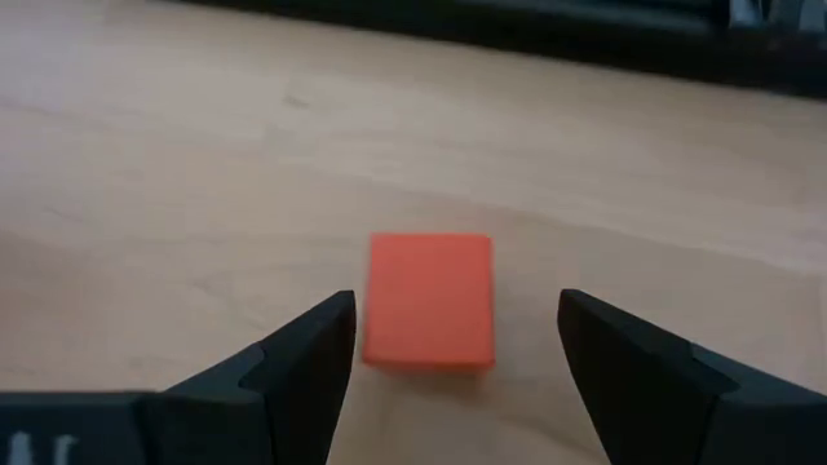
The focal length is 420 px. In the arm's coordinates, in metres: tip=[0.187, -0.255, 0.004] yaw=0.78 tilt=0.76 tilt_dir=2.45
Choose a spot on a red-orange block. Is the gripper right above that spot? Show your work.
Red-orange block: pixel (429, 324)
Spot straight below the gripper: (456, 305)
Offset right in the picture ≈ -0.007 m
Offset up in the picture ≈ -0.007 m
Picture right, in the arm's axes = (cos(yaw), sin(yaw)) = (cos(0.78), sin(0.78)) = (0.711, 0.703)
Picture up, in the arm's axes = (-sin(yaw), cos(yaw)) = (-0.703, 0.711)
Move = offset right × picture right + offset up × picture up = -0.007 × (0.711, 0.703) + (-0.007) × (-0.703, 0.711) = (0.000, -0.010) m
Target = tip + move = (0.187, -0.255) + (0.000, -0.010) = (0.187, -0.265) m
Distance to move = √(0.000² + (-0.010)²) = 0.010 m
Lined up (within 0.02 m)? 0.010 < 0.02, so yes
